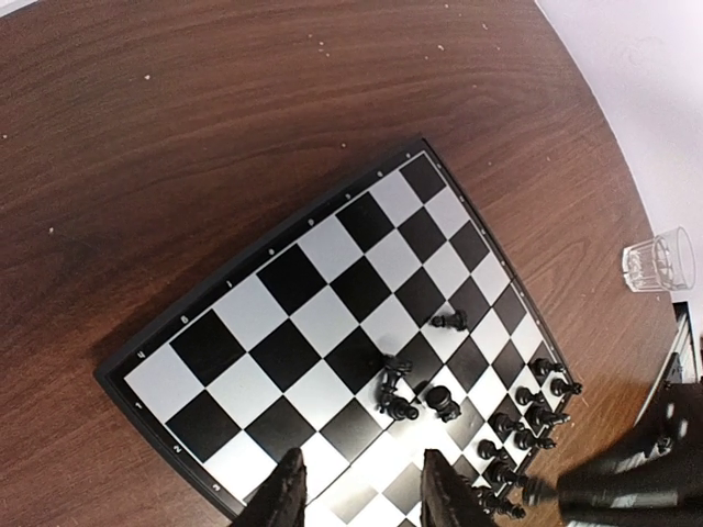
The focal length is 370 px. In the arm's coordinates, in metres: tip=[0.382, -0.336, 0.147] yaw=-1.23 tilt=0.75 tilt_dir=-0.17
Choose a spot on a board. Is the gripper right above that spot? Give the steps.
Board: at (261, 365)
Where the gripper would land: (279, 407)
Offset right in the image ≈ -0.011 m
Offset up in the image ≈ 0.024 m
Image right, in the arm's axes = (cos(yaw), sin(yaw)) = (cos(-1.23), sin(-1.23)) = (0.334, -0.942)
Image up, in the arm's axes = (-sin(yaw), cos(yaw)) = (0.942, 0.334)
Move = offset right × image right + offset up × image up = -0.011 × (0.334, -0.942) + 0.024 × (0.942, 0.334) = (0.019, 0.018) m
Goal = tip + move = (0.382, -0.336) + (0.019, 0.018) = (0.401, -0.318) m
Distance to move = √(0.019² + 0.018²) = 0.026 m
Lined up (within 0.02 m)? 0.026 ≥ 0.02, so no
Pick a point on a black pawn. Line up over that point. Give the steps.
Black pawn: at (487, 450)
Where the gripper would land: (279, 407)
Offset right in the image ≈ 0.158 m
Offset up in the image ≈ -0.046 m
Image right, in the arm's axes = (cos(yaw), sin(yaw)) = (cos(-1.23), sin(-1.23)) = (0.334, -0.942)
Image up, in the arm's axes = (-sin(yaw), cos(yaw)) = (0.942, 0.334)
Move = offset right × image right + offset up × image up = 0.158 × (0.334, -0.942) + (-0.046) × (0.942, 0.334) = (0.009, -0.164) m
Goal = tip + move = (0.382, -0.336) + (0.009, -0.164) = (0.391, -0.500) m
Distance to move = √(0.009² + (-0.164)²) = 0.164 m
Lined up before the move (within 0.02 m)? 0.164 ≥ 0.02, so no
